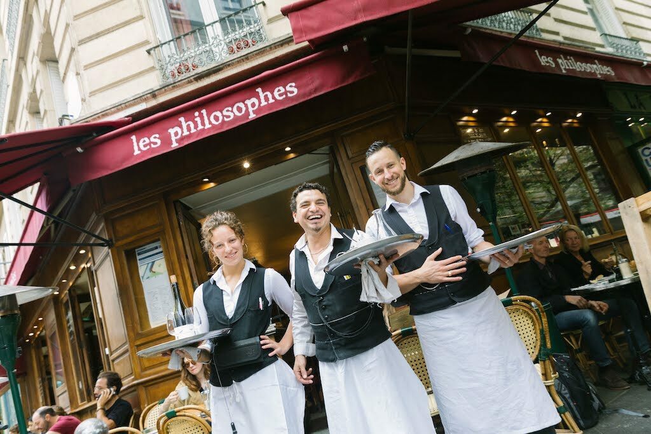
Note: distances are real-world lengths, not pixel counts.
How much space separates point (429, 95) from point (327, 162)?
1952 mm

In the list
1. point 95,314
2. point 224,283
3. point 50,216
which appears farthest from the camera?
point 95,314

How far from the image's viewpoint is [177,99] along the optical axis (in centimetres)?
626

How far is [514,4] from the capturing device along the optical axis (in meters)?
4.96

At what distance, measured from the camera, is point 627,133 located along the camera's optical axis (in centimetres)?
984

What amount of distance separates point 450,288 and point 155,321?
5.12 metres

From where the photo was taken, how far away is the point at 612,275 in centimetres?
560

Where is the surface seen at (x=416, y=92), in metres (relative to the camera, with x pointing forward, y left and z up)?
(6.39, -1.27, 1.73)

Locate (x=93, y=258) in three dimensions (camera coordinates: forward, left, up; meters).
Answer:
(7.18, 3.61, -0.65)

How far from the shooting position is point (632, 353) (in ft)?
14.9

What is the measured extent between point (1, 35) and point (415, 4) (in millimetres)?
14603

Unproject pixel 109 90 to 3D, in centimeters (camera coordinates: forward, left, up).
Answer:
(691, 324, 190)

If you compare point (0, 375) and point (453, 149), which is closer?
point (453, 149)

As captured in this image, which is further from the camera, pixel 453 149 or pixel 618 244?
pixel 618 244

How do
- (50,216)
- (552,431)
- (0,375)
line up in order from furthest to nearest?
(0,375) > (50,216) > (552,431)

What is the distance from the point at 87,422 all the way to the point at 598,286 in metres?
4.71

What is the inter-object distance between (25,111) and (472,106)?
10.7 metres

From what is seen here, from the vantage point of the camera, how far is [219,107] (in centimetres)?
505

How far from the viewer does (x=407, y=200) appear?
2555mm

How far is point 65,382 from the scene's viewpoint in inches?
409

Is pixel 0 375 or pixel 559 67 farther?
pixel 0 375

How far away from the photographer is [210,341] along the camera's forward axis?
2.53 m

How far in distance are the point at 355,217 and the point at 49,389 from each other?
12997mm
